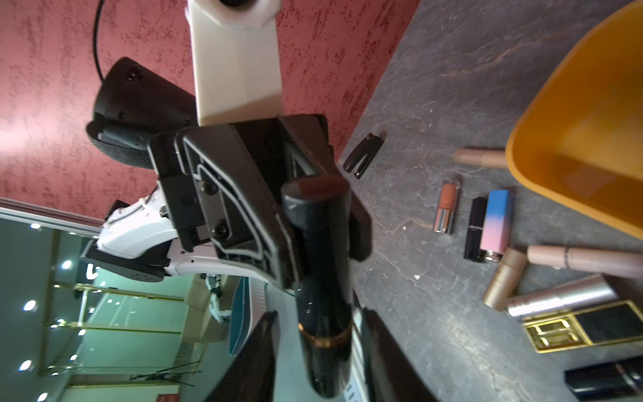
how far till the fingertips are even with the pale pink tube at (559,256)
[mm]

Roughly 106 millimetres.

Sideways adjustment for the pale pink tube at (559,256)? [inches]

Right 9.0 inches.

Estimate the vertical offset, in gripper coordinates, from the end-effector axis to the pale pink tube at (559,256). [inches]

Down 2.1 inches.

